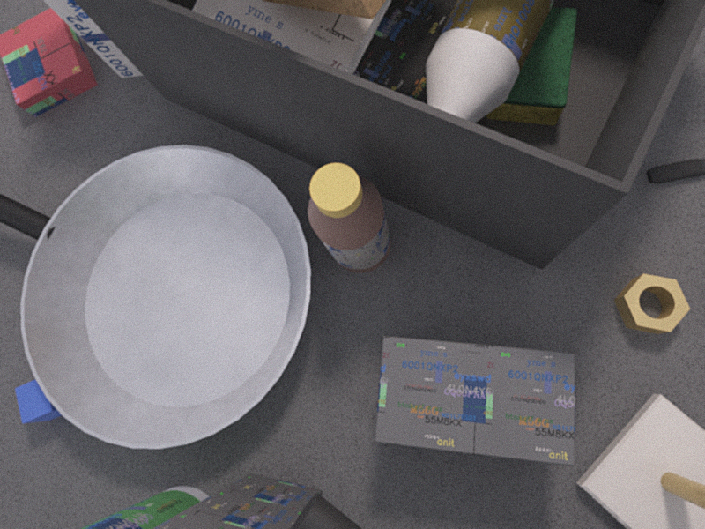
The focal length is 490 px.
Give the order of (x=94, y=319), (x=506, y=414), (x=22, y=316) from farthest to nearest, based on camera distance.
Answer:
(x=94, y=319) > (x=22, y=316) > (x=506, y=414)

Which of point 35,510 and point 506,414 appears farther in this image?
point 35,510

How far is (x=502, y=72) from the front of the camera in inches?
13.49

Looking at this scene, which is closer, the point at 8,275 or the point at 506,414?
the point at 506,414

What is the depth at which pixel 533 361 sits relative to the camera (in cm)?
31.1

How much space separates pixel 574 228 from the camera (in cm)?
29.3

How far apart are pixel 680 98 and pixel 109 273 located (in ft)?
1.674

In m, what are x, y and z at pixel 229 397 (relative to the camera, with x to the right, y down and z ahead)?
(-0.098, 0.106, 0.393)

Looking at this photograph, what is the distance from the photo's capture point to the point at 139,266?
437mm

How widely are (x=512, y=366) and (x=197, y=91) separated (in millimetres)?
321

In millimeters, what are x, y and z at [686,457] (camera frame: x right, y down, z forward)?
(228, 132, 338)

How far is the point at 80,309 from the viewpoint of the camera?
1.417ft

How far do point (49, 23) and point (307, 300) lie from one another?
1.281 ft

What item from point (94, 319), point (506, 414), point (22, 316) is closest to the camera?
point (506, 414)

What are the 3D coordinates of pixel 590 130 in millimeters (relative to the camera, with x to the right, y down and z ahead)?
(198, -111, 409)

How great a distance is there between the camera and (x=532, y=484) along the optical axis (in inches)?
14.19

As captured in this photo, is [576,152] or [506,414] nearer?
[506,414]

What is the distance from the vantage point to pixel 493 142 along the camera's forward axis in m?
0.246

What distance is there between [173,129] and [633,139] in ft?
1.267

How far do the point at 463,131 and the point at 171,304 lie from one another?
0.293m

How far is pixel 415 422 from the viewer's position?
312mm

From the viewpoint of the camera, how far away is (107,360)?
42.2 cm

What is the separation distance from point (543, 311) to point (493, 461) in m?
0.120
